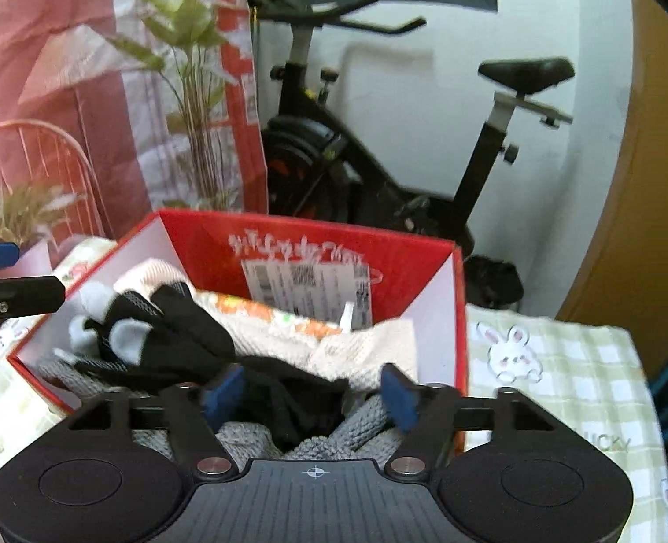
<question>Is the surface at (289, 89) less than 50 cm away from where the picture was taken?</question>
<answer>no</answer>
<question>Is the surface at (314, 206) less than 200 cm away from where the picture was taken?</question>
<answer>yes</answer>
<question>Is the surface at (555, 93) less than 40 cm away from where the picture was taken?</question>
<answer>no</answer>
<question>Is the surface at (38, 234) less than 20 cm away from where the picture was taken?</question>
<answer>no</answer>
